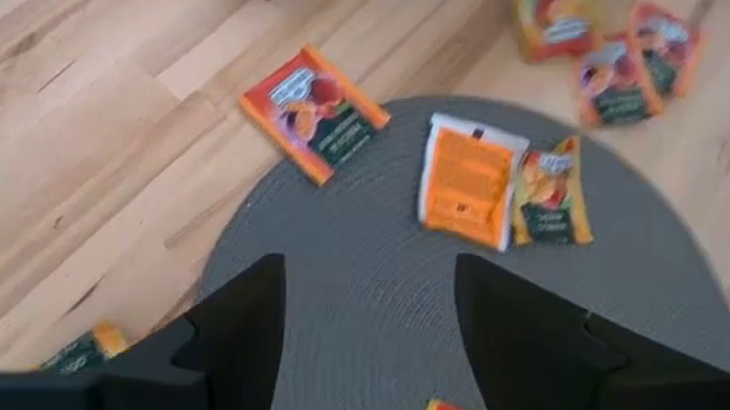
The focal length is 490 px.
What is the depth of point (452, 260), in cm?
30.8
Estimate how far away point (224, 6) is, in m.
0.327
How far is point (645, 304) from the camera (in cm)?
32.9
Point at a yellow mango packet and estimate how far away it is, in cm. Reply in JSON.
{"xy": [552, 221], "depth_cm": 32.5}
